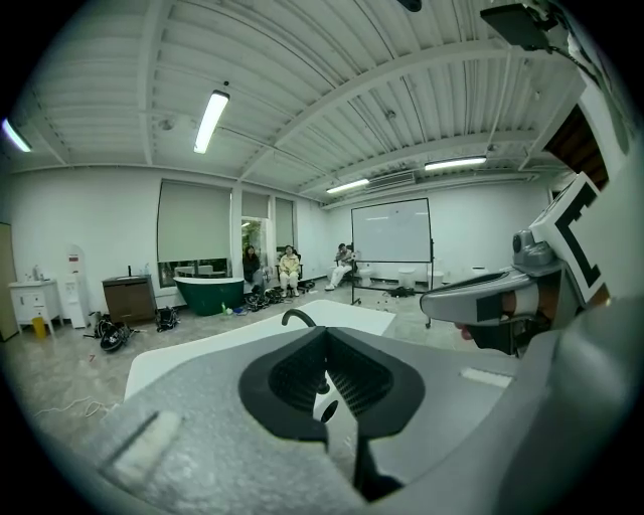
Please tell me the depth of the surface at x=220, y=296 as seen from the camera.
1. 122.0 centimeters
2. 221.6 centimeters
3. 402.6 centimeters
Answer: 2
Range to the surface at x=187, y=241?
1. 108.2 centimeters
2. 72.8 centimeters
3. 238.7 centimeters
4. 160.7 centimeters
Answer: 3
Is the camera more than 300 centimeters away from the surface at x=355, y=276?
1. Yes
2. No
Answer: 1
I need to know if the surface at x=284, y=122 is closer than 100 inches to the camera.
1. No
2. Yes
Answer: 2
